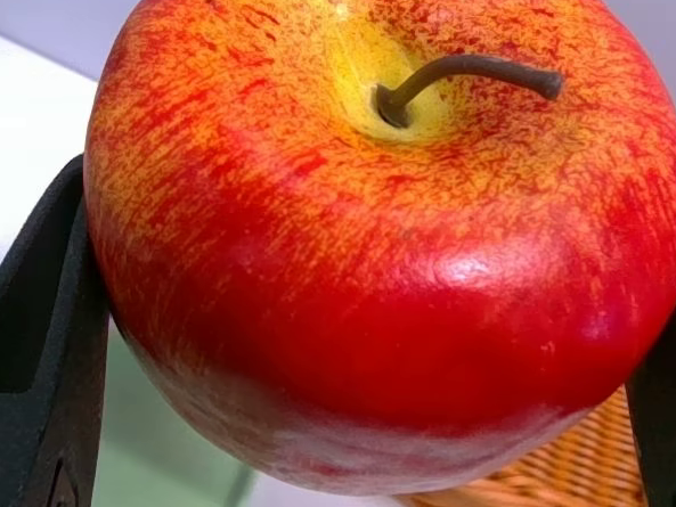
measured depth of the apple at (x=389, y=196): 3 inches
the surface at (x=481, y=328) depth: 3 inches
measured distance the apple at (x=389, y=196) to the surface at (x=561, y=382): 1 inch
Euclidean distance the surface at (x=398, y=272) to the surface at (x=214, y=113): 1 inch
camera proximity the surface at (x=96, y=11) vs the surface at (x=214, y=113): The surface at (x=214, y=113)
the surface at (x=561, y=382) depth (from camera): 3 inches
